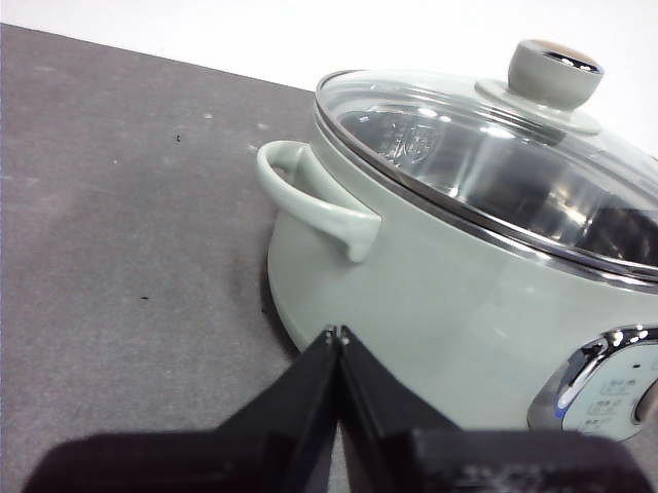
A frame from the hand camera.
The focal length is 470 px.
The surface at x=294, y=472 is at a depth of 7.3 cm.
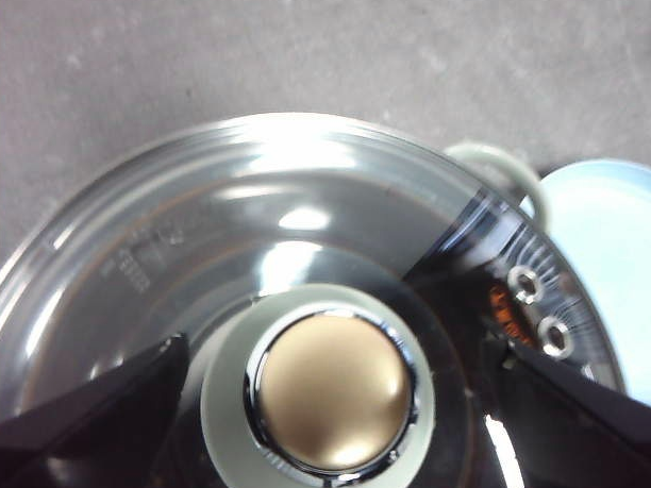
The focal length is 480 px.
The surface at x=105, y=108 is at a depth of 36.8 cm.
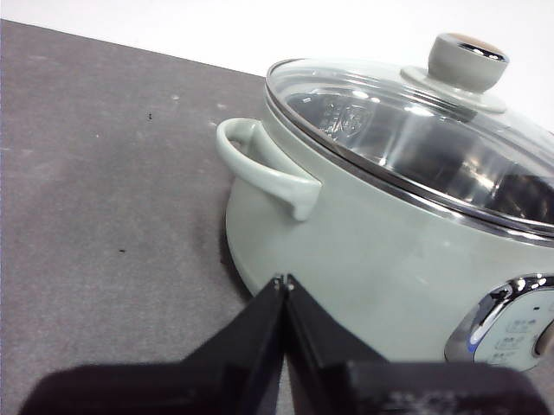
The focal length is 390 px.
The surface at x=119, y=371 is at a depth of 5.6 cm.
